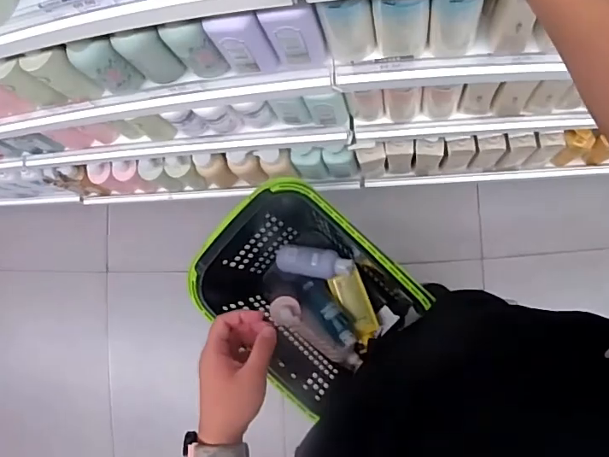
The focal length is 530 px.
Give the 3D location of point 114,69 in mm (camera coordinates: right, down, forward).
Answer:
(-309, -256, 788)

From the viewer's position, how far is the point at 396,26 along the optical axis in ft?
2.373

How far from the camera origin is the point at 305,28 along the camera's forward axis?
0.704 metres

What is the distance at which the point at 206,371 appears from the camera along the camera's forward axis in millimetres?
523

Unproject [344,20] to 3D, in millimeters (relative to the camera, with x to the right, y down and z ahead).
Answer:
(56, -290, 694)

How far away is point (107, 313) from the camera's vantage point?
5.172 ft

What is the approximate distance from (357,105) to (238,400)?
716mm

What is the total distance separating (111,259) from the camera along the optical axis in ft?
5.239

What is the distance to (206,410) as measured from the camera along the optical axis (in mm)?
511

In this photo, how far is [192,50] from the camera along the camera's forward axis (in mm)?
742

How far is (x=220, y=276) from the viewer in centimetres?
121.6

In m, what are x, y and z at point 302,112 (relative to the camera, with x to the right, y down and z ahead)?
(-0.003, -0.240, 1.068)

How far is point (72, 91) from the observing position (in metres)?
0.832
